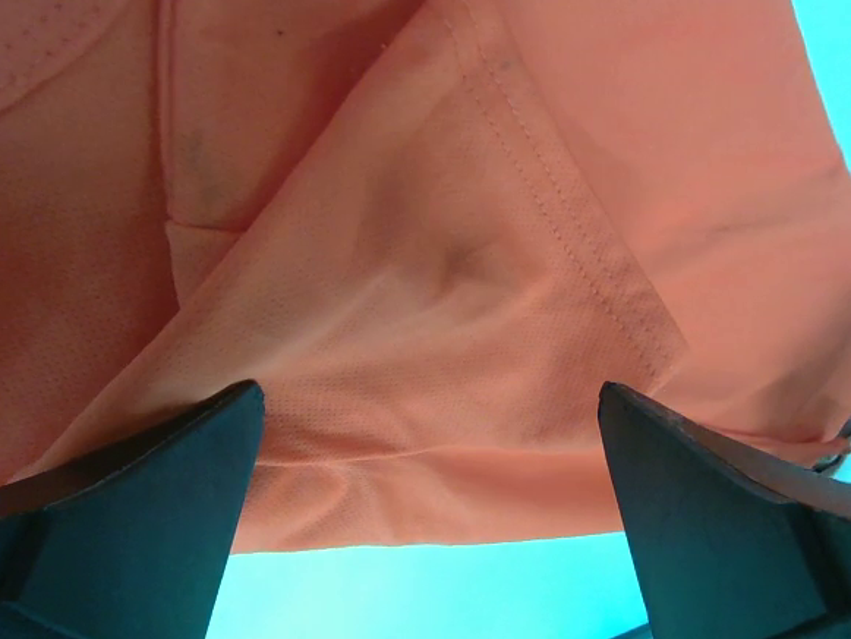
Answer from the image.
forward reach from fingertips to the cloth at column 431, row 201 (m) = 0.034
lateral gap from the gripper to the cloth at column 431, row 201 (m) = 0.001 right
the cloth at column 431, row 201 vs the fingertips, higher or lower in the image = higher
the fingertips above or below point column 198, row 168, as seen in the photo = below
